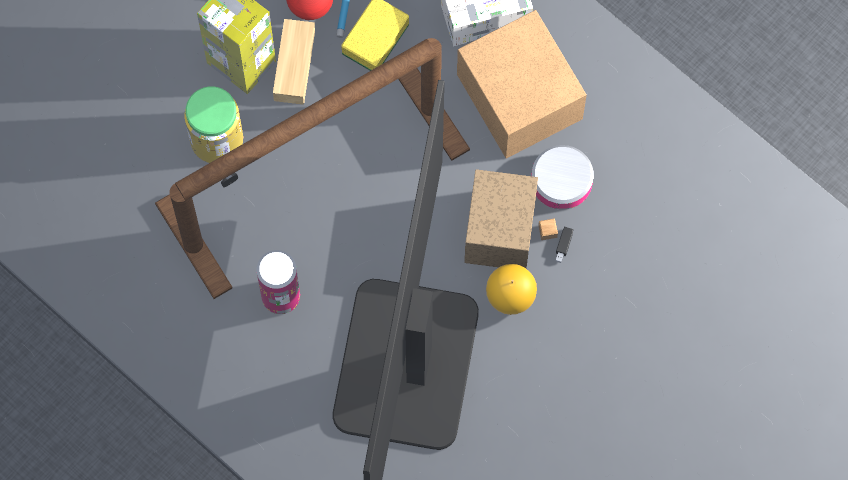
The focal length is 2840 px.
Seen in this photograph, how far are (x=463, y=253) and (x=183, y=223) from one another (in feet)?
1.316

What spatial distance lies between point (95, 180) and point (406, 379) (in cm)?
52.1

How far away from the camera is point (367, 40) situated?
3955mm

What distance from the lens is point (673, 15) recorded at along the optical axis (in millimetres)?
4908

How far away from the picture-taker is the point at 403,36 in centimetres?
399.3

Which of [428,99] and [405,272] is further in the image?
[428,99]

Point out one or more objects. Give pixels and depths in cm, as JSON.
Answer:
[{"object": "monitor", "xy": [414, 342], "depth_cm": 362.8}, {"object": "cube", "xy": [548, 229], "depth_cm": 388.5}]

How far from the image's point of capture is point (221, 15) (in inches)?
149.52

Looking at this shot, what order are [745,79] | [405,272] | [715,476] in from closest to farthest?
[405,272] < [715,476] < [745,79]

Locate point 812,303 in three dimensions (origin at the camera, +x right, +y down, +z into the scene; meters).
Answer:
(0.531, 0.087, 3.878)

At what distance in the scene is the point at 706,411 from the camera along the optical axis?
3.833 meters

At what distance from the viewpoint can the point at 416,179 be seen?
393.0cm

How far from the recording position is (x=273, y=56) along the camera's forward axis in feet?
12.968

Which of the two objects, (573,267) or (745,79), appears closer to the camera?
(573,267)

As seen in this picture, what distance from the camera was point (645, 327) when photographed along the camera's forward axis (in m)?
3.867

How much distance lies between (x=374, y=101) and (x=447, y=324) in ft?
1.120

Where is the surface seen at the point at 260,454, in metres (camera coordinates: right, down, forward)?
(-0.220, 0.288, 3.814)

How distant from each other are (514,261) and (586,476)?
1.008 feet
